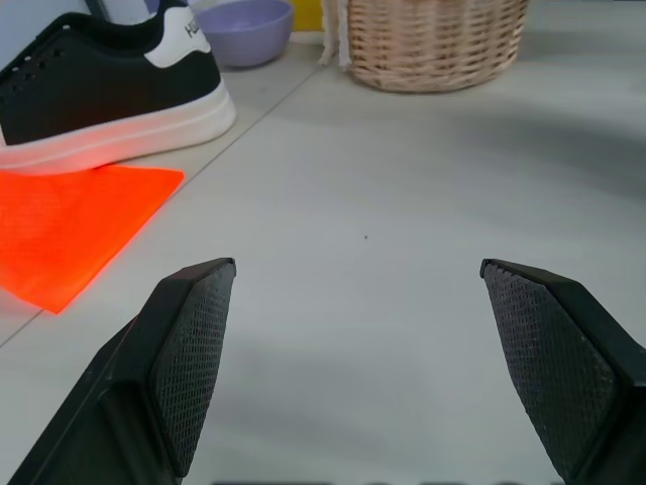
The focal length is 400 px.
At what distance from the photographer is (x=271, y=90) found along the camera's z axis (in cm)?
44.7

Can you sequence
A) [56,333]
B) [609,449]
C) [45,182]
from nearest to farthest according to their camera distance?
[609,449] → [56,333] → [45,182]

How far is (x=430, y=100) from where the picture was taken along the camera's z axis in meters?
0.393

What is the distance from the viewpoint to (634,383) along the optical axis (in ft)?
0.185

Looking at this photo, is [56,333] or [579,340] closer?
[579,340]

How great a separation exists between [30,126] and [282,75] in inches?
10.36

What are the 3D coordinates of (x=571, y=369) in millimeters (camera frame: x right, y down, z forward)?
(43, 21, 67)

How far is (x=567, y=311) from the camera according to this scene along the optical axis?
69 mm

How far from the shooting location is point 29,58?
1.028ft

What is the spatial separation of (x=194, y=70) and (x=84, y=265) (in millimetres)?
188

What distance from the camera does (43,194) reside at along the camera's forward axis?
318 mm

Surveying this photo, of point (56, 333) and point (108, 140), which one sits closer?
point (56, 333)

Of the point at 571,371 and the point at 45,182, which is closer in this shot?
the point at 571,371

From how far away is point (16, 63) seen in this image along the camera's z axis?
1.045ft

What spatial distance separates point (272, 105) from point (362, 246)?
0.235 metres

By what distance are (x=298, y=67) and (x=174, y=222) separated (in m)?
0.285

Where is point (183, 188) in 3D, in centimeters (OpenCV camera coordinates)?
(-11.5, -4.6, 33.1)

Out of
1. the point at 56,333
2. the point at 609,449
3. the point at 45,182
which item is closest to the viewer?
the point at 609,449

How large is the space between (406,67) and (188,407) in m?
0.389

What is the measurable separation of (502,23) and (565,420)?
0.410 m

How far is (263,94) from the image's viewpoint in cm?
44.2

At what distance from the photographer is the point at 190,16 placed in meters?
0.338

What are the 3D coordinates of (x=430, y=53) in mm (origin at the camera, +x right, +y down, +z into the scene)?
(102, -179, 372)
